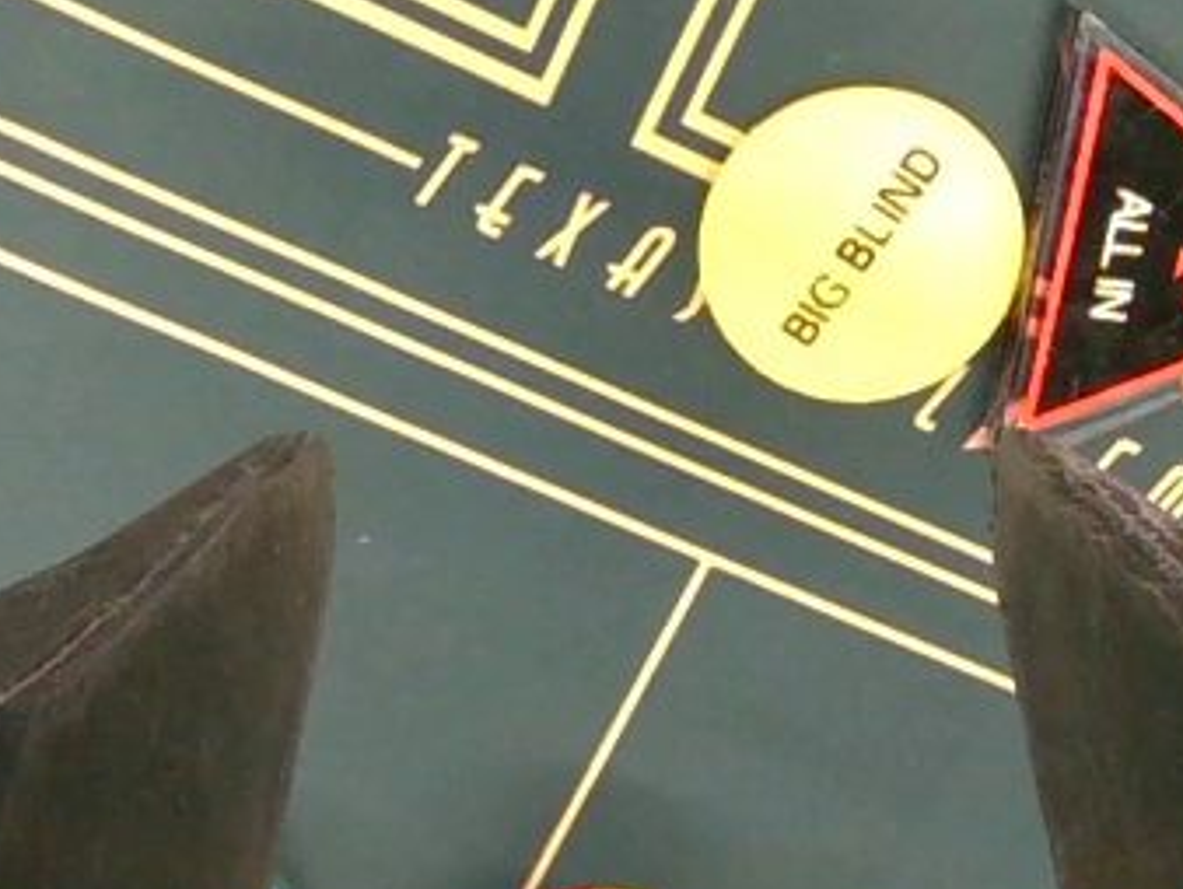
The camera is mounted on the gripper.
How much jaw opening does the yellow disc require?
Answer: 1.9 inches
